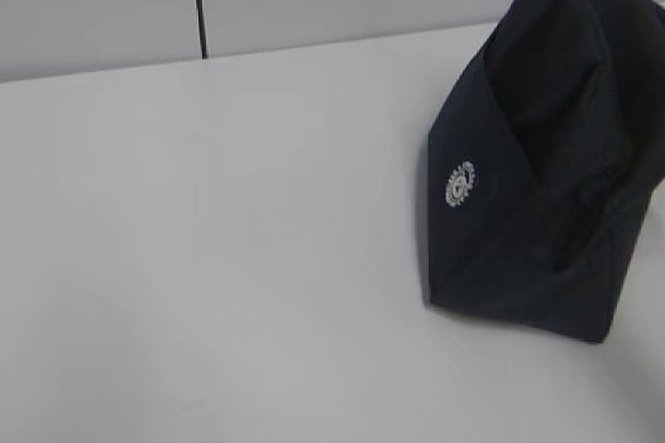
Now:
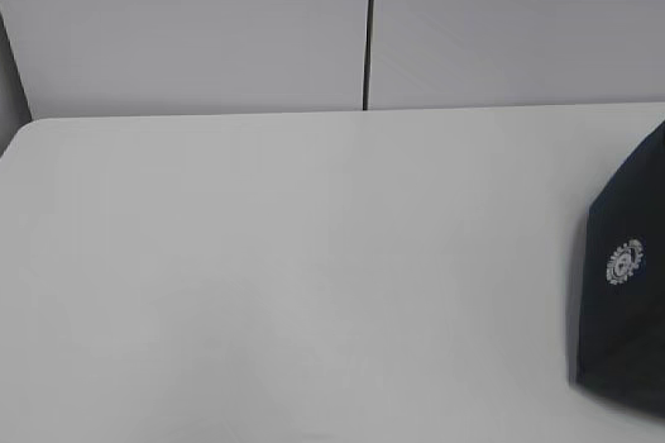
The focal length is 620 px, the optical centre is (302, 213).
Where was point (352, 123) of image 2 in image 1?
[195, 74]
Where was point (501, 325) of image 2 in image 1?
[361, 261]
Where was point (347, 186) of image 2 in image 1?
[196, 142]
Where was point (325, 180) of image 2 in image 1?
[172, 138]
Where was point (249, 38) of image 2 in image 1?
out of view
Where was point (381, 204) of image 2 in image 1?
[233, 156]
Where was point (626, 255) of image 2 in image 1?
[461, 177]
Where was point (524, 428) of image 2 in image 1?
[390, 355]
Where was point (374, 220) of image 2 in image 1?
[229, 174]
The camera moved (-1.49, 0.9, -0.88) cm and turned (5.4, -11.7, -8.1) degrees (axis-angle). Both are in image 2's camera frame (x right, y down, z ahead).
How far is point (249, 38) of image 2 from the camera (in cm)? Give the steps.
Match in image 1: out of view, so can't triangulate
Depth: about 61.3 cm
